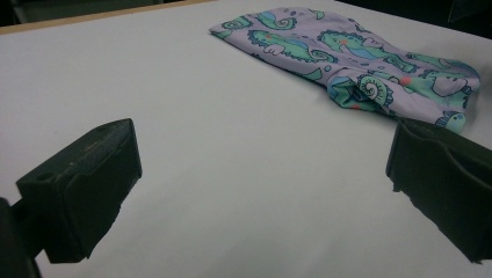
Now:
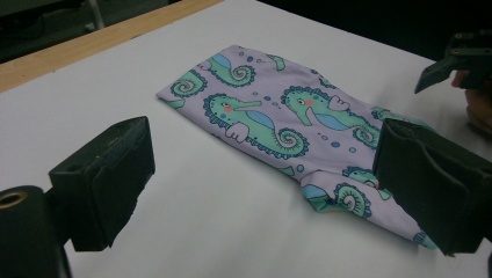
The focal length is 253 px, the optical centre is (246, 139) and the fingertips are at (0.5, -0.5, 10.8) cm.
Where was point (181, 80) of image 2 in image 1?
[231, 21]
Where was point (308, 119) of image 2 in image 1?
[341, 51]
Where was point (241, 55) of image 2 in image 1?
[286, 11]
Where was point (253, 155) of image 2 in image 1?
[287, 69]
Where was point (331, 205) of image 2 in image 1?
[354, 99]
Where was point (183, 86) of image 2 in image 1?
[233, 24]
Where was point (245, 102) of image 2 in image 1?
[284, 37]
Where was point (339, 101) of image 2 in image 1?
[373, 41]
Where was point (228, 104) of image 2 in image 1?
[269, 35]
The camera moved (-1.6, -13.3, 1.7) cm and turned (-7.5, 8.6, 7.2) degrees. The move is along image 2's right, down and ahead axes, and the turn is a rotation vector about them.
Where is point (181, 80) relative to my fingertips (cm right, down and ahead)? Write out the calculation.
Same point in image 1: (231, 21)
Lens distortion: small
Corrected for the turn = (231, 21) rotated by (7.5, -8.6, -7.2) degrees = (171, -20)
Shift in y = -20 - 80 = -100 px
Pixels from centre = -20 - 139 = -159 px
Depth = (focal length · move down - pixels from centre · move ahead) / shift = (253 · (-13.3) - (-159) · 1.7) / (-100) = (-3364.9 - (-270.3)) / (-100) = -3094.6 / (-100) = 30.9 cm
Right of the camera = (x - centre x) · depth / focal length = (181 - 246) · 30.9 / 253 = -7.9 cm
Down from the camera = (y - centre y) · depth / focal length = (80 - 139) · 30.9 / 253 = -7.2 cm
From the fingertips = (right, down, depth) - fingertips = (-7.9, -7.2, 30.9) - (0.5, -0.5, 10.8) = (-8.4, -6.7, 20.1) cm
Would the fingertips close on that exact spot? no
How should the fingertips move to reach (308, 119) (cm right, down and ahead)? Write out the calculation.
Same point in image 1: (341, 51)
Lens distortion: small
Corrected for the turn = (341, 51) rotated by (7.5, -8.6, -7.2) degrees = (290, 7)
Shift in y = 7 - 119 = -112 px
Pixels from centre = 7 - 139 = -132 px
Depth = (focal length · move down - pixels from centre · move ahead) / shift = (253 · (-13.3) - (-132) · 1.7) / (-112) = (-3364.9 - (-224.4)) / (-112) = -3140.5 / (-112) = 28.0 cm
Right of the camera = (x - centre x) · depth / focal length = (308 - 246) · 28.0 / 253 = 6.9 cm
Down from the camera = (y - centre y) · depth / focal length = (119 - 139) · 28.0 / 253 = -2.2 cm
From the fingertips = (right, down, depth) - fingertips = (6.9, -2.2, 28.0) - (0.5, -0.5, 10.8) = (6.4, -1.7, 17.2) cm
Would the fingertips close on that exact spot? no
